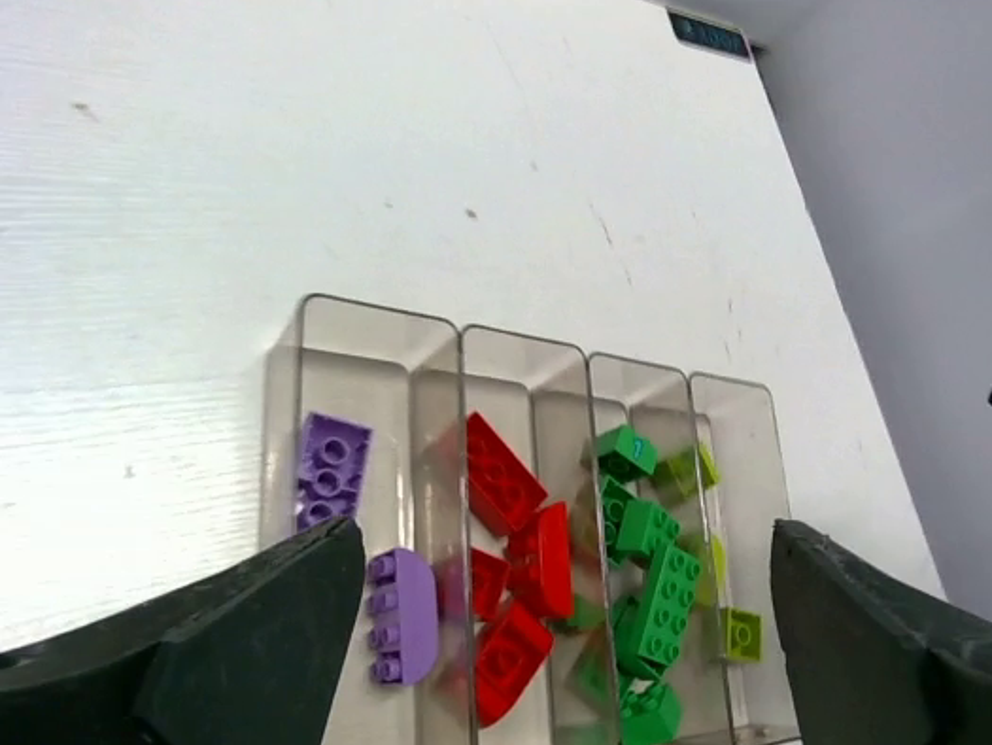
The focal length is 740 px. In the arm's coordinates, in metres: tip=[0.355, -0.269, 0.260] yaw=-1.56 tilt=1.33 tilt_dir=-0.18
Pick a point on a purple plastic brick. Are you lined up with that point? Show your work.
Purple plastic brick: pixel (333, 443)
Where the gripper would land if lowered straight down: (247, 650)
Offset right in the picture ≈ 0.018 m
Offset up in the picture ≈ 0.097 m
Picture right, in the arm's axes = (cos(yaw), sin(yaw)) = (cos(-1.56), sin(-1.56)) = (0.011, -1.000)
Picture up, in the arm's axes = (-sin(yaw), cos(yaw)) = (1.000, 0.011)
Move = offset right × picture right + offset up × picture up = 0.018 × (0.011, -1.000) + 0.097 × (1.000, 0.011) = (0.097, -0.017) m
New position = tip + move = (0.355, -0.269) + (0.097, -0.017) = (0.452, -0.286) m
Length of the move = √(0.097² + (-0.017)²) = 0.098 m
Lined up (within 0.02 m)? 0.098 ≥ 0.02, so no
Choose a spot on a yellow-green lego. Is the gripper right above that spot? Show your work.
Yellow-green lego: pixel (741, 624)
Where the gripper would land if lowered straight down: (247, 650)
Offset right in the picture ≈ 0.299 m
Offset up in the picture ≈ 0.037 m
Picture right, in the arm's axes = (cos(yaw), sin(yaw)) = (cos(-1.56), sin(-1.56)) = (0.011, -1.000)
Picture up, in the arm's axes = (-sin(yaw), cos(yaw)) = (1.000, 0.011)
Move = offset right × picture right + offset up × picture up = 0.299 × (0.011, -1.000) + 0.037 × (1.000, 0.011) = (0.040, -0.299) m
New position = tip + move = (0.355, -0.269) + (0.040, -0.299) = (0.395, -0.568) m
Length of the move = √(0.040² + (-0.299)²) = 0.302 m
Lined up (within 0.02 m)? 0.302 ≥ 0.02, so no
